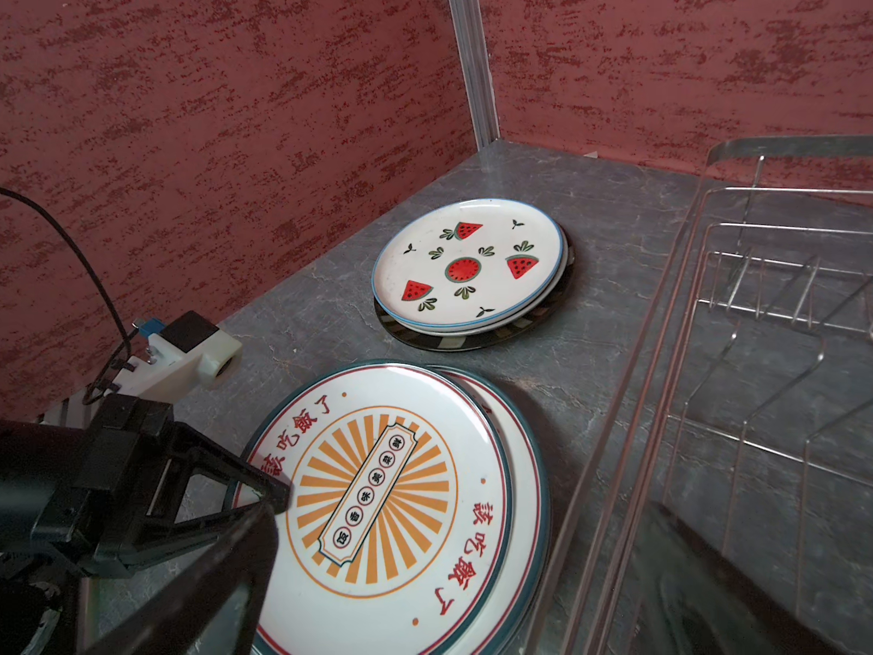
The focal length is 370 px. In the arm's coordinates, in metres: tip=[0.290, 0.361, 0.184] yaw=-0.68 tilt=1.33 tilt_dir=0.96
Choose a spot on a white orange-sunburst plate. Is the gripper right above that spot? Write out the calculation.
White orange-sunburst plate: at (389, 588)
Spot straight below the gripper: (530, 654)
Error right in the image ≈ -0.076 m
Error up in the image ≈ 0.029 m
Image right, in the arm's axes = (cos(yaw), sin(yaw)) = (cos(-0.68), sin(-0.68)) = (0.778, -0.629)
Image up, in the arm's axes = (-sin(yaw), cos(yaw)) = (0.629, 0.778)
Move = error right × image right + error up × image up = -0.076 × (0.778, -0.629) + 0.029 × (0.629, 0.778) = (-0.041, 0.070) m
Target = tip + move = (0.290, 0.361) + (-0.041, 0.070) = (0.249, 0.431) m
Distance to move = √((-0.041)² + 0.070²) = 0.081 m
Lined up (within 0.02 m)? 0.081 ≥ 0.02, so no
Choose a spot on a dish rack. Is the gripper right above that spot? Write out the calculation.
Dish rack: at (797, 419)
Spot straight below the gripper: (530, 654)
Error right in the image ≈ 0.196 m
Error up in the image ≈ 0.103 m
Image right, in the arm's axes = (cos(yaw), sin(yaw)) = (cos(-0.68), sin(-0.68)) = (0.778, -0.629)
Image up, in the arm's axes = (-sin(yaw), cos(yaw)) = (0.629, 0.778)
Move = error right × image right + error up × image up = 0.196 × (0.778, -0.629) + 0.103 × (0.629, 0.778) = (0.217, -0.043) m
Target = tip + move = (0.290, 0.361) + (0.217, -0.043) = (0.507, 0.318) m
Distance to move = √(0.217² + (-0.043)²) = 0.221 m
Lined up (within 0.02 m)? 0.221 ≥ 0.02, so no
